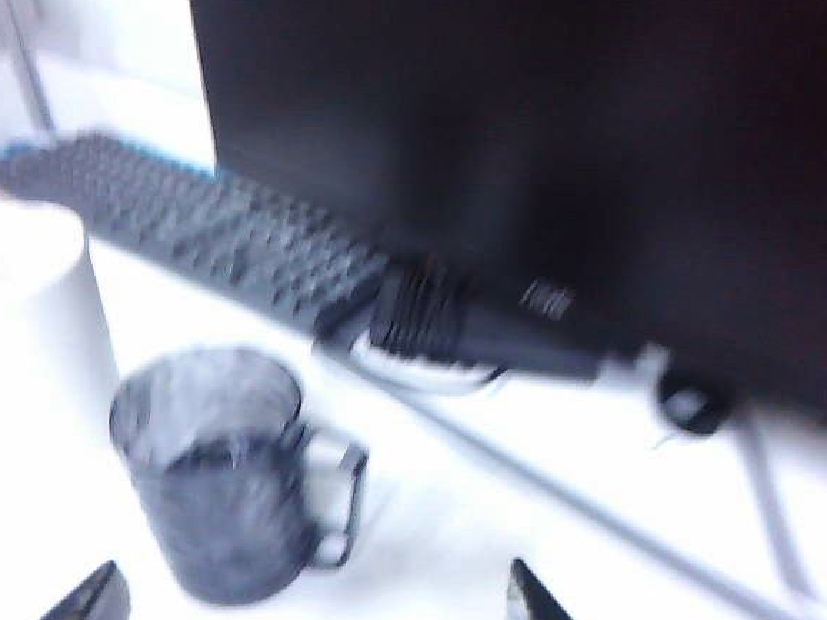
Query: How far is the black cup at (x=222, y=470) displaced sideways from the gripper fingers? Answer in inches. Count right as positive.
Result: -1.9
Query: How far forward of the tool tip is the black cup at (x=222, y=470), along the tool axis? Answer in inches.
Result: 4.2
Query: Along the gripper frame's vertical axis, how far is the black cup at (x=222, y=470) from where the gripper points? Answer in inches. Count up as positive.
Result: -3.4
